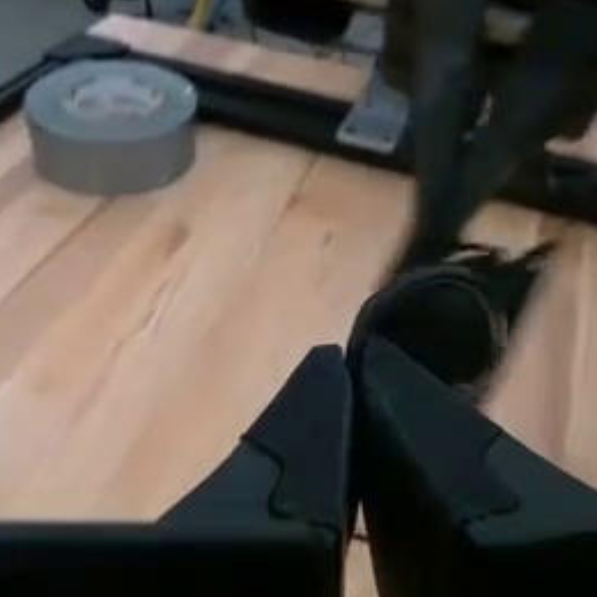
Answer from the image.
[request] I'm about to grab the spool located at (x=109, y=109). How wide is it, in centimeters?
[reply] 12.3 centimeters
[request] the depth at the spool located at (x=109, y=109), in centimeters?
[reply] 58.6 centimeters
